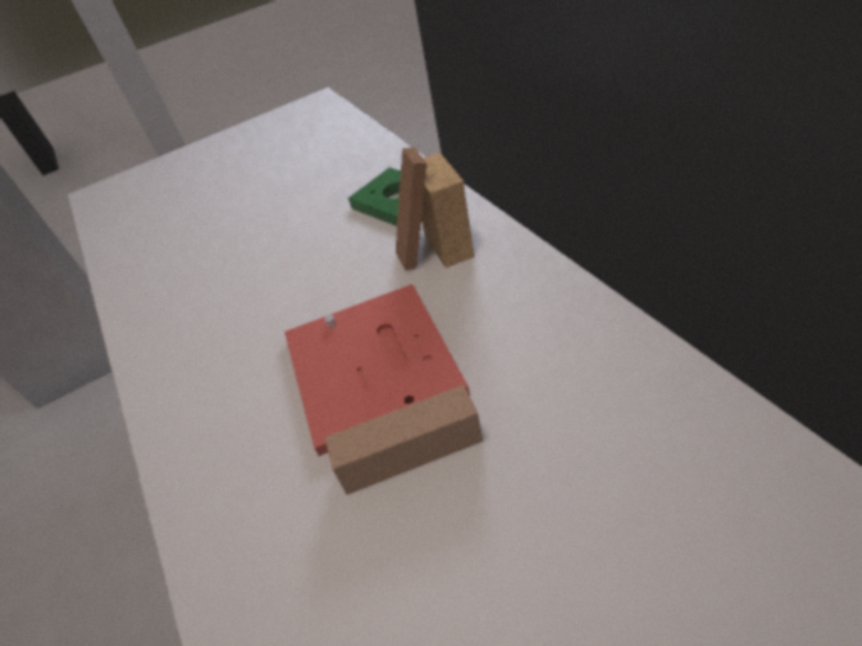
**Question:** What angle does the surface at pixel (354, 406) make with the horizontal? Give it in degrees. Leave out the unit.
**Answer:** 0

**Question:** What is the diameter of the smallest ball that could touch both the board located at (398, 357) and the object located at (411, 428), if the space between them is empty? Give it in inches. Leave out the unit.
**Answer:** 0.7

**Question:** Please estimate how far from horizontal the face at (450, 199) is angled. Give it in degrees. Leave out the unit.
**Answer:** 90

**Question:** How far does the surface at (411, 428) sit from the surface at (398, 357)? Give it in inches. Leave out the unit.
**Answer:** 5.1

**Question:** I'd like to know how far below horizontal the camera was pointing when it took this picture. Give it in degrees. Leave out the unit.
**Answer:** 45

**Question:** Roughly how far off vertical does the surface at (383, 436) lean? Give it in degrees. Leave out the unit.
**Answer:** 90

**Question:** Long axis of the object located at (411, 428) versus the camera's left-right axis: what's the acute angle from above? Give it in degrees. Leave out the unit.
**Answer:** 19

